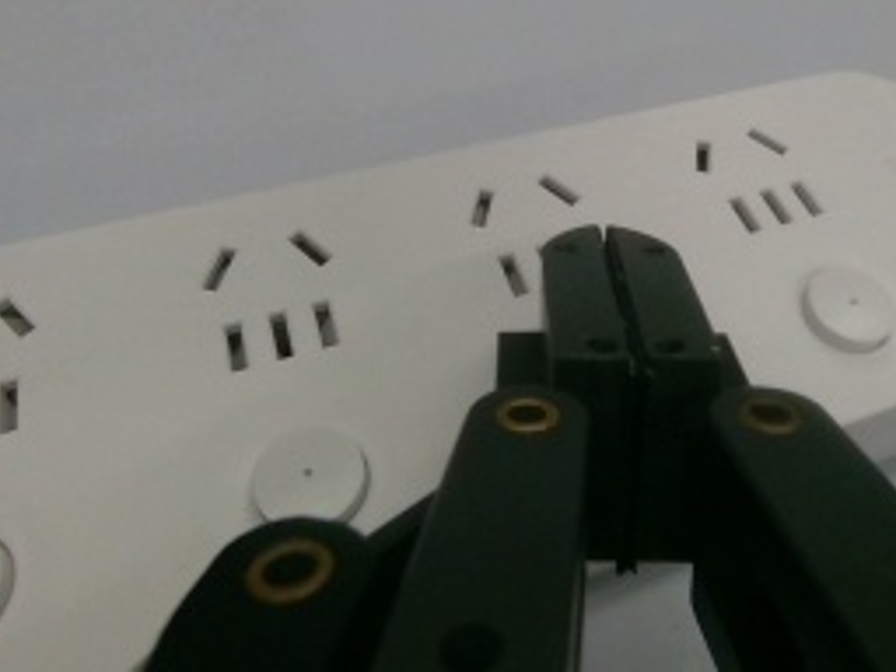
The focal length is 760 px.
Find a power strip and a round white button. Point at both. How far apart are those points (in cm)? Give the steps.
Power strip: at (54, 386), depth ≈ 10.2 cm
Round white button: at (848, 299), depth ≈ 12.0 cm
Offset in the image plane ≈ 11.5 cm
Depth offset = 12.0 − 10.2 = 1.8 cm
Total distance = √(offset in the image plane² + depth offset²) = √(11.5² + 1.8²) = 11.6 cm
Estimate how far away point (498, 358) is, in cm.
9.6
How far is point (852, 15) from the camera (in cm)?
21.8
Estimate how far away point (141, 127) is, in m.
0.172
